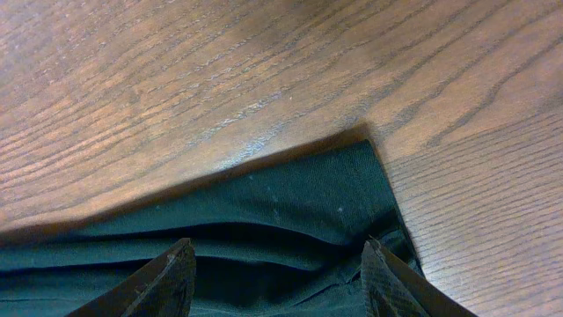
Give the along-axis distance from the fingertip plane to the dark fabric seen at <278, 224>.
~9.1 centimeters

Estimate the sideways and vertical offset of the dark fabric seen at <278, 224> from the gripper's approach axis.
left: 0.1 centimeters, down: 5.6 centimeters

